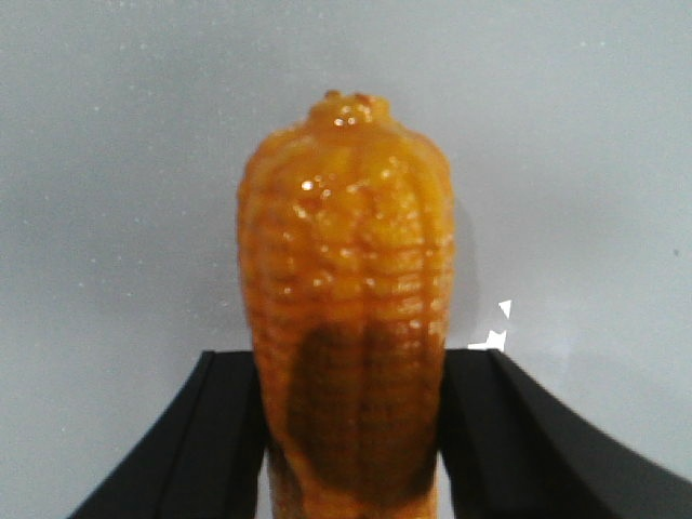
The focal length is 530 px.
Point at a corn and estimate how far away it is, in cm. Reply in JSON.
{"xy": [347, 224], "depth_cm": 8.5}
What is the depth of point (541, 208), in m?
0.13
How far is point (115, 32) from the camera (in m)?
0.12
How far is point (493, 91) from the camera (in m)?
0.12
